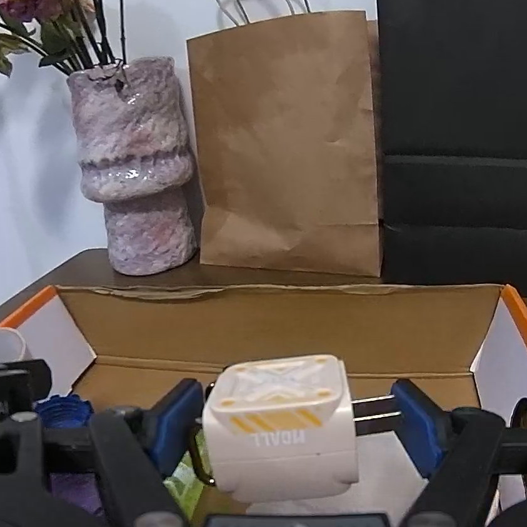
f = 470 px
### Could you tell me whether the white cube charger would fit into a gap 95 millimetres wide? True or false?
true

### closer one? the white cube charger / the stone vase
the white cube charger

